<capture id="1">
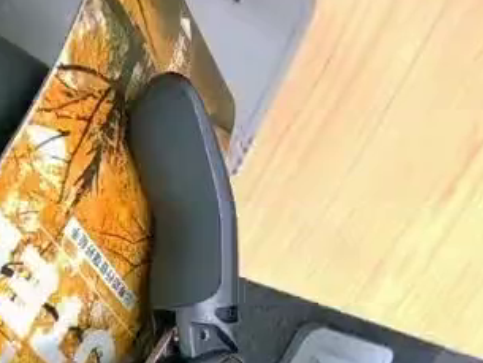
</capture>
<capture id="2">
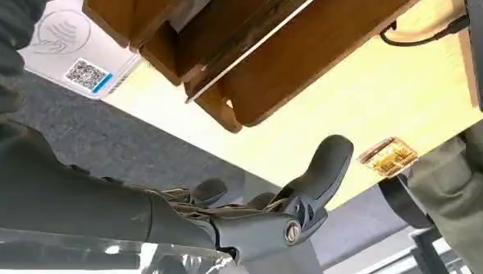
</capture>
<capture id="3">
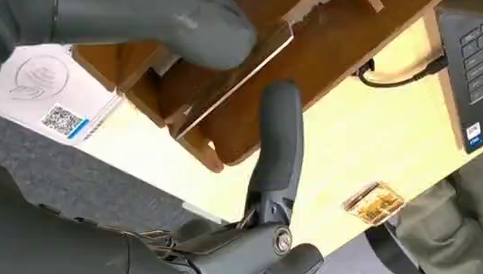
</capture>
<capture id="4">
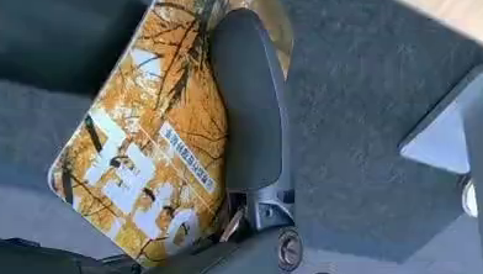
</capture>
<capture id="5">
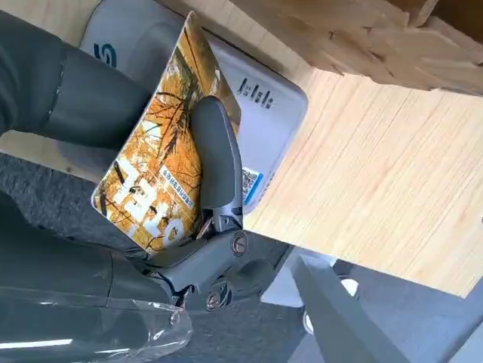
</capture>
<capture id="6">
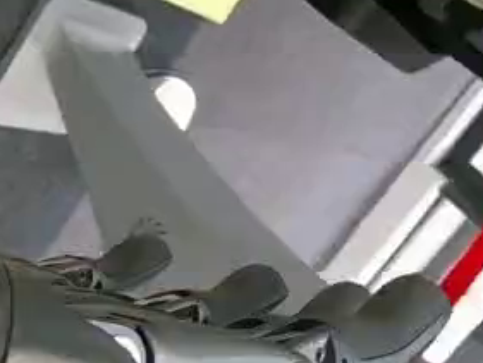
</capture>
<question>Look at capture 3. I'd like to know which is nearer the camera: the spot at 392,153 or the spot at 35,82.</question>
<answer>spot at 35,82</answer>
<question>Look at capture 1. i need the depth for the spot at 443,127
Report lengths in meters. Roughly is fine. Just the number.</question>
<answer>0.31</answer>
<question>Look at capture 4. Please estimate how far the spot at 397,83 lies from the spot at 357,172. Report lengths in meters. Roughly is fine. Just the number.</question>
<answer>0.33</answer>
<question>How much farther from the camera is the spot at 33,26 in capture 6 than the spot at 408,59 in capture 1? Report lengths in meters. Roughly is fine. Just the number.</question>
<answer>1.15</answer>
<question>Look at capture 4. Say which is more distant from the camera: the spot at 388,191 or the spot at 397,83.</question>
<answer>spot at 388,191</answer>
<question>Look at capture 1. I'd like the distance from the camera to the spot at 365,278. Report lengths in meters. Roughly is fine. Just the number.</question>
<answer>0.32</answer>
